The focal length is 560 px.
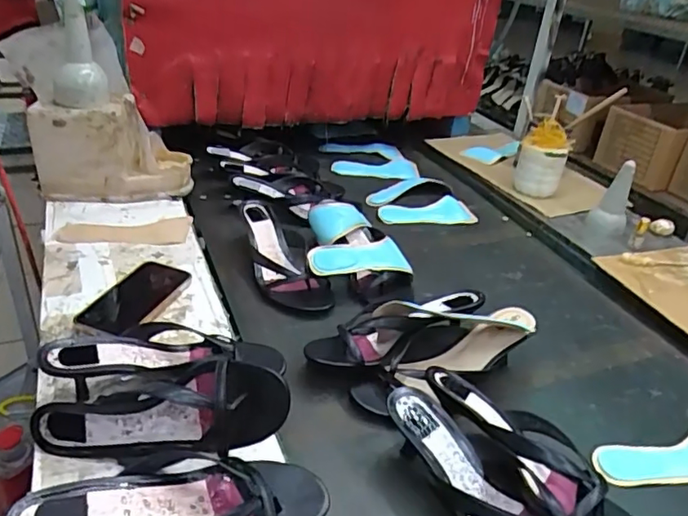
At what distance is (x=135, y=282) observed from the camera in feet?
4.144

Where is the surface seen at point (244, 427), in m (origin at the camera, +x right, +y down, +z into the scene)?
(-0.092, 0.156, 0.517)

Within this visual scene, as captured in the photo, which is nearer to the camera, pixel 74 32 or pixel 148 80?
pixel 74 32

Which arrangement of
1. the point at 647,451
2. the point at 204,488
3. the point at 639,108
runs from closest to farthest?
the point at 204,488
the point at 647,451
the point at 639,108

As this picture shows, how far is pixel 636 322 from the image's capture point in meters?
0.875

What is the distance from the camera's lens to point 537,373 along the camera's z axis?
29.84 inches

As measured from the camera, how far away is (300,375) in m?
0.690

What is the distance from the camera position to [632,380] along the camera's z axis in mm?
756

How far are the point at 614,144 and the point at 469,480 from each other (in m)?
2.190

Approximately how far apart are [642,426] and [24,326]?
1.114m

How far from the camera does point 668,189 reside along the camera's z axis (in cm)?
215.2

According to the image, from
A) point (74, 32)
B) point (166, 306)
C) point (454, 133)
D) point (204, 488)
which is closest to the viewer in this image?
point (204, 488)

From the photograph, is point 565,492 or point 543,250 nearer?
point 565,492

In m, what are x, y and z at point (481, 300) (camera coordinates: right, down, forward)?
(0.184, 0.057, 0.762)

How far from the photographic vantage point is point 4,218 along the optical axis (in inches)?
40.87

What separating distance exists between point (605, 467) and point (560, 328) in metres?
0.259

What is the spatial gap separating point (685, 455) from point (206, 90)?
100.6 cm

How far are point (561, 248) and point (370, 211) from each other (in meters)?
0.365

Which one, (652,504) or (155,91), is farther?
(155,91)

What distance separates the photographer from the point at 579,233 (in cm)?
109.7

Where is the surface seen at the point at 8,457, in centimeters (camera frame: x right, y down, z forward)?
(-61.4, 36.5, 101.2)

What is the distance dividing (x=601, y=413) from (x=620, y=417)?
0.93 inches

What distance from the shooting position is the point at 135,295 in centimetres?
127.0
